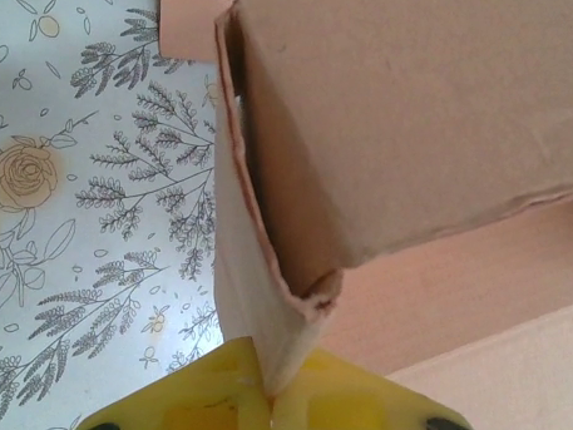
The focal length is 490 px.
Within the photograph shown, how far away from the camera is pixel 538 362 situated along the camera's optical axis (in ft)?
0.530

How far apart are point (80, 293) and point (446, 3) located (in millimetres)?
196

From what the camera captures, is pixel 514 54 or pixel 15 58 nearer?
pixel 514 54

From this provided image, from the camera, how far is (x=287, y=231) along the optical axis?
6.3 centimetres

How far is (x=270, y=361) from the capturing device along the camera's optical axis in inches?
2.82

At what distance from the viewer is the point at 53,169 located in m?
0.203

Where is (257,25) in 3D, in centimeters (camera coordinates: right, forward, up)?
(-0.4, 6.1, 2.4)

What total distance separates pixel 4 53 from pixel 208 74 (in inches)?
4.49

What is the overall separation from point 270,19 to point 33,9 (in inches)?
7.08

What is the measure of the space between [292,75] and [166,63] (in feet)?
0.700

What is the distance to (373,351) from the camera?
0.482ft

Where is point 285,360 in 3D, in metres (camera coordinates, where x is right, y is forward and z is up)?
(0.000, 0.066, -0.019)

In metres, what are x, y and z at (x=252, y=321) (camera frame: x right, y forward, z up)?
(-0.006, 0.081, -0.017)

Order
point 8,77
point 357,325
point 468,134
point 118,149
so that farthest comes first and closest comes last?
point 118,149 → point 8,77 → point 357,325 → point 468,134

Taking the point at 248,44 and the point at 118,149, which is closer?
the point at 248,44

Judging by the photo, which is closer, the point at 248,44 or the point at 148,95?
the point at 248,44

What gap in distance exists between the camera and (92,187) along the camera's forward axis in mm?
218

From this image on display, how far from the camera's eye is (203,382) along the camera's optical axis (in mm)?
75

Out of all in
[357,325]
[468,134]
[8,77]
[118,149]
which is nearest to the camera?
[468,134]

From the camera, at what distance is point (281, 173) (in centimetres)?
6.2

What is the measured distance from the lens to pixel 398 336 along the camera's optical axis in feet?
0.489

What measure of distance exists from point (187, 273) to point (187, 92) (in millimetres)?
99
